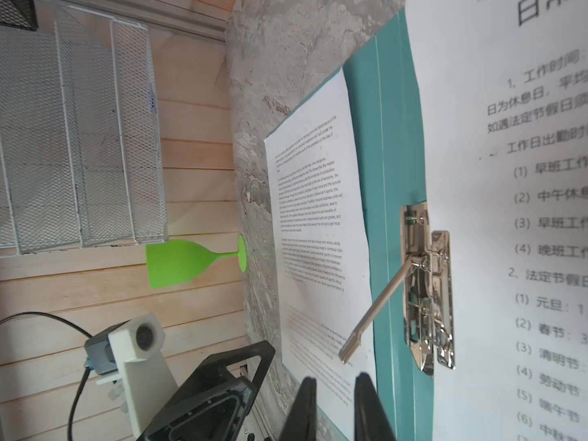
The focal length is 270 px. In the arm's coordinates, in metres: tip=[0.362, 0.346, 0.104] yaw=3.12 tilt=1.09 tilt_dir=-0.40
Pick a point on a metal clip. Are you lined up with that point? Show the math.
Metal clip: at (425, 271)
Where the gripper would land if it went straight down: (470, 331)
Offset right in the picture ≈ -0.027 m
Offset up in the picture ≈ 0.022 m
Picture right, in the arm's axes = (cos(yaw), sin(yaw)) = (cos(3.12), sin(3.12)) = (-1.000, 0.022)
Picture up, in the arm's axes = (-sin(yaw), cos(yaw)) = (-0.022, -1.000)
Move = offset right × picture right + offset up × picture up = -0.027 × (-1.000, 0.022) + 0.022 × (-0.022, -1.000) = (0.027, -0.023) m
Target = tip + move = (0.362, 0.346) + (0.027, -0.023) = (0.389, 0.323) m
Length of the move = √(0.027² + (-0.023)²) = 0.035 m
Lined up (within 0.02 m)? 0.035 ≥ 0.02, so no
